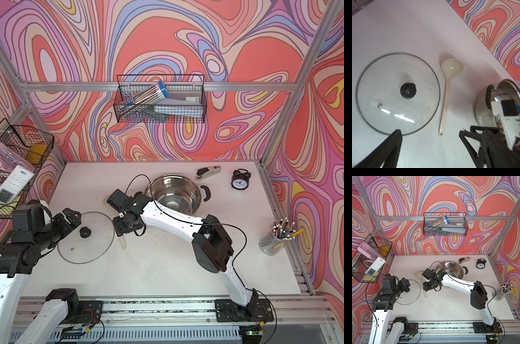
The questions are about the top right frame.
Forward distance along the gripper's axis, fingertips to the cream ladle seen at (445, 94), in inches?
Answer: 9.9 in
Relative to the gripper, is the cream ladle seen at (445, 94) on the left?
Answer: no
